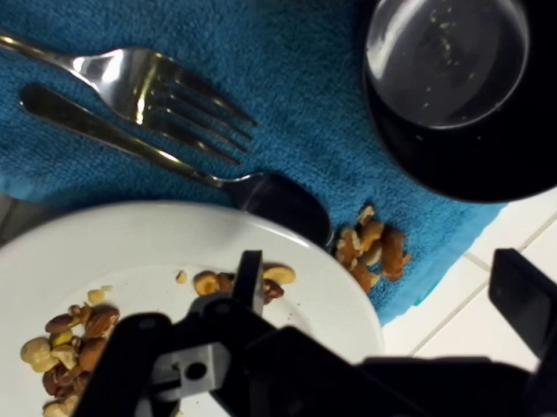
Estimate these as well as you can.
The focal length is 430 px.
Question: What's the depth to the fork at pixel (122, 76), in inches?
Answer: Somewhere near 6.4 inches.

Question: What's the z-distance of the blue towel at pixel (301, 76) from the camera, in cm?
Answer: It's roughly 16.9 centimetres from the lens.

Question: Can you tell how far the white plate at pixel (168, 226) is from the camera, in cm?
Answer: Roughly 18.1 centimetres.

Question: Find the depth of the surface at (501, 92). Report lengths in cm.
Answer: It's about 17.7 centimetres away.

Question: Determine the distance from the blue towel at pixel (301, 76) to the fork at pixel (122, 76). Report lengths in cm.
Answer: approx 6.8 centimetres

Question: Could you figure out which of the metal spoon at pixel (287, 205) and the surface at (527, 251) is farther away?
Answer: The more distant is the surface at (527, 251).

